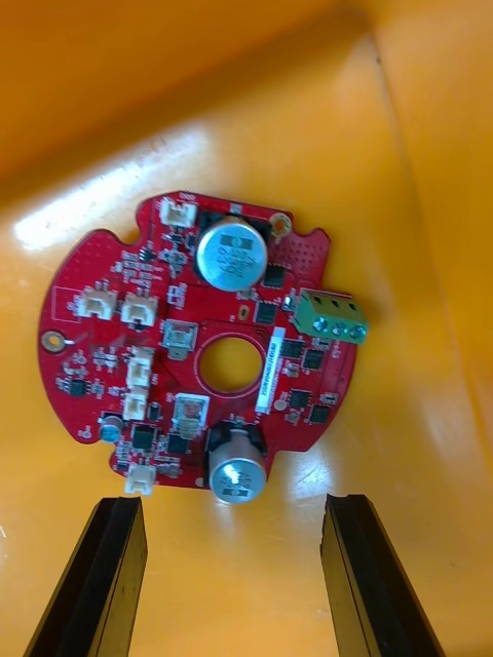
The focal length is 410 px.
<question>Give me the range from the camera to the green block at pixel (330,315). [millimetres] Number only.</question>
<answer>101</answer>
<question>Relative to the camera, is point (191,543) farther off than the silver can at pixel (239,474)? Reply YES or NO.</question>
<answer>YES</answer>
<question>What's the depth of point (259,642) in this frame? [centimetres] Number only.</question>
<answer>16.4</answer>
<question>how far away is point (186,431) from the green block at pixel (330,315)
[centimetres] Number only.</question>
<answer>5.5</answer>
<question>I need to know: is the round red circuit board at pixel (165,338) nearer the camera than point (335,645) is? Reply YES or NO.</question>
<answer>YES</answer>
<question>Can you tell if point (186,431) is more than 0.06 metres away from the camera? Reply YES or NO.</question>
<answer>YES</answer>
